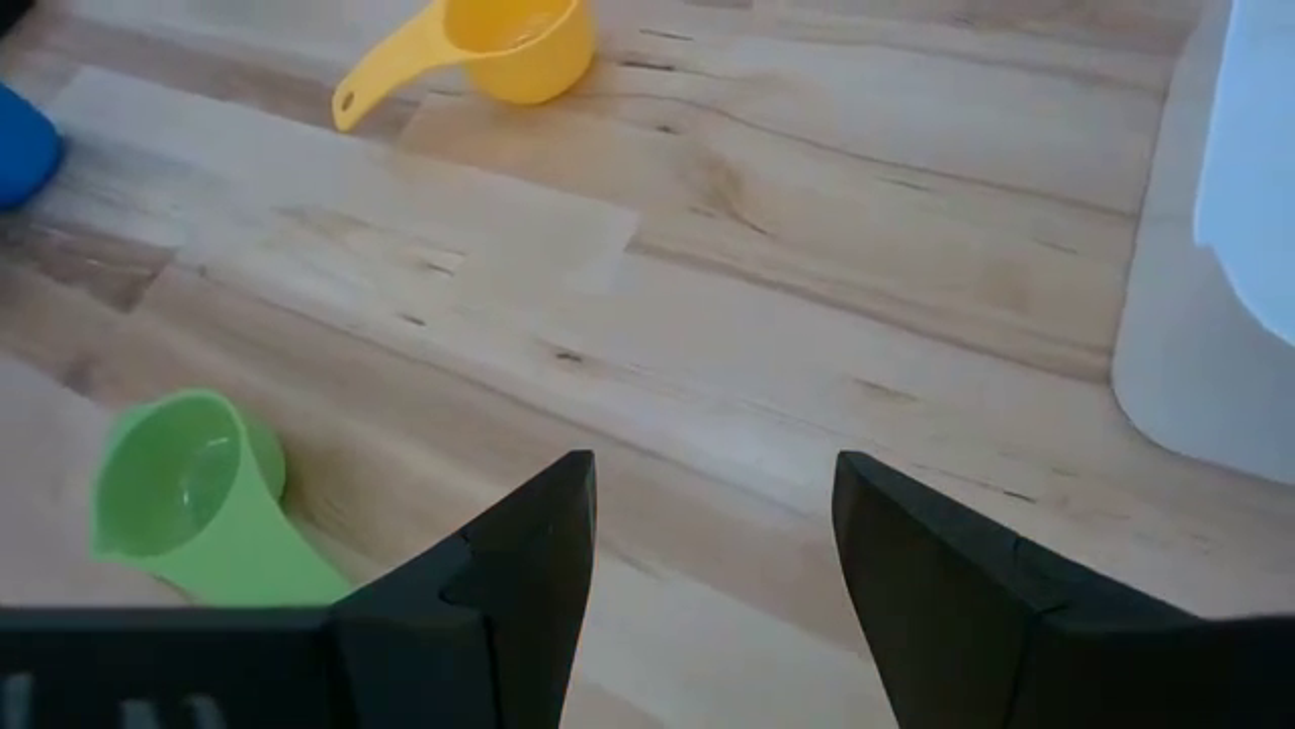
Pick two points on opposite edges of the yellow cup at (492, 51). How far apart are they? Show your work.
True size ≈ 11.9 cm
Endpoints: (350, 71), (595, 37)
Size in the image = √((595 - 350)² + (71 - 37)²) = 247 px
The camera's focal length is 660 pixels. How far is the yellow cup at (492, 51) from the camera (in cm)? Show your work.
Distance from the camera = focal length · true size / size in the image = 660 · 11.9 / 247 = 31.8 cm
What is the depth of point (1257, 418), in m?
0.169
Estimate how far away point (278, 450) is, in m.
0.268
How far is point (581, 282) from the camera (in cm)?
28.2
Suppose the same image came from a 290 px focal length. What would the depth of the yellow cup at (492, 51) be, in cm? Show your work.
Distance from the camera = focal length · true size / size in the image = 290 · 11.9 / 247 = 14.0 cm
